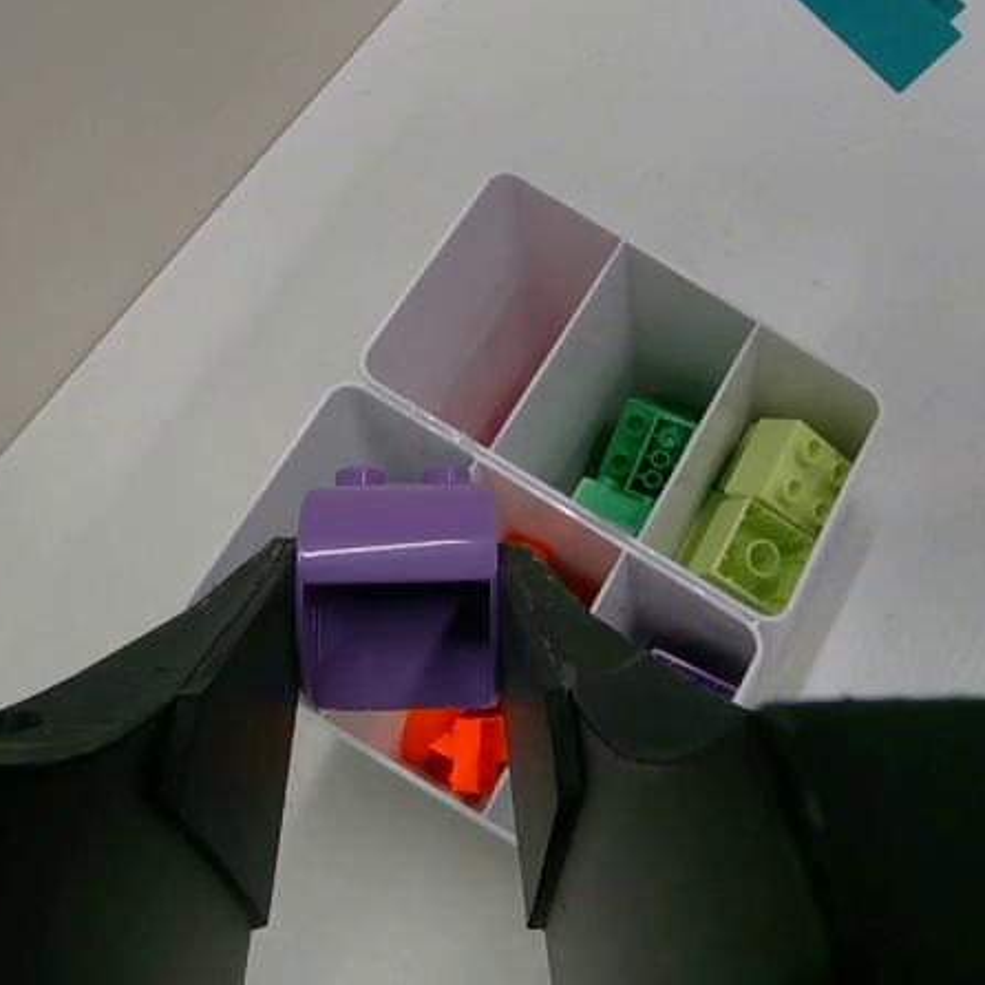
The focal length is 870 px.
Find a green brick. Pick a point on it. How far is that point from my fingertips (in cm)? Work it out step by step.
Where the fingertips would meet: pixel (396, 561), depth ≈ 14.9 cm
Green brick: pixel (785, 467), depth ≈ 29.7 cm
Forward = object depth - fingertip depth = 29.7 - 14.9 = 14.8 cm
Right of the fingertips ≈ 12.8 cm
Down from the fingertips ≈ -1.6 cm
Distance = √(forward² + right² + down²) = √(14.8² + 12.8² + (-1.6)²) = 19.6 cm
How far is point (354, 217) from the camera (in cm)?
50.5
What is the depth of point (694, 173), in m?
0.452
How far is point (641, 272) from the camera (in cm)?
30.8
